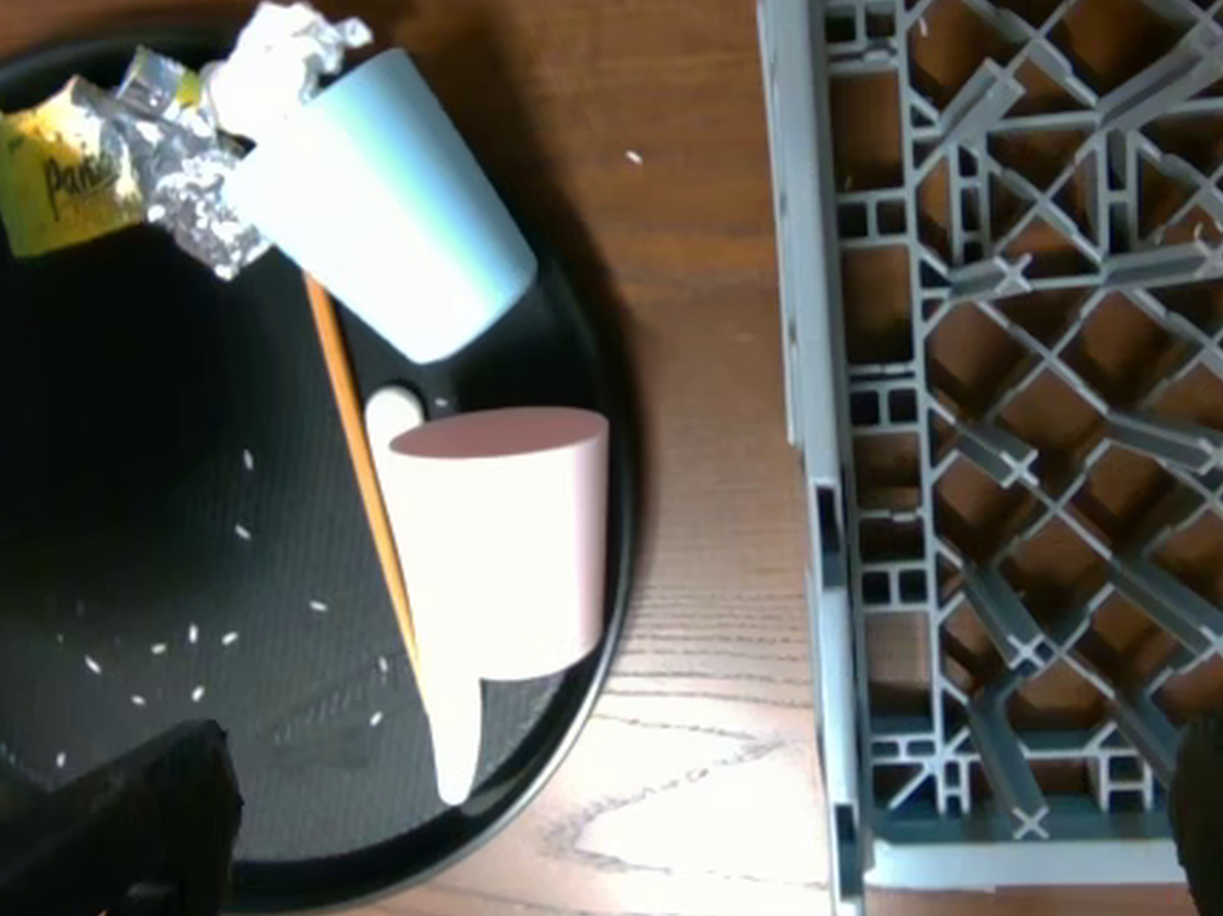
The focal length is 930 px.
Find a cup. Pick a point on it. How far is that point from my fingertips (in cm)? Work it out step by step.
Where the fingertips would meet: pixel (700, 794), depth: about 9.5 cm
Cup: pixel (359, 189), depth: about 28.5 cm
Forward = object depth - fingertip depth = 28.5 - 9.5 = 19.0 cm
Right of the fingertips: about -10.6 cm
Down from the fingertips: about -11.8 cm
Total distance = sqrt(forward^2 + right^2 + down^2) = sqrt(19.0^2 + (-10.6)^2 + (-11.8)^2) = 24.8 cm
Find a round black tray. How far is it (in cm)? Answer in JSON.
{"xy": [44, 393], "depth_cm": 38.2}
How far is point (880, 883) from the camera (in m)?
0.347
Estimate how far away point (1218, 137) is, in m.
0.313
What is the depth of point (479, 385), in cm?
35.9
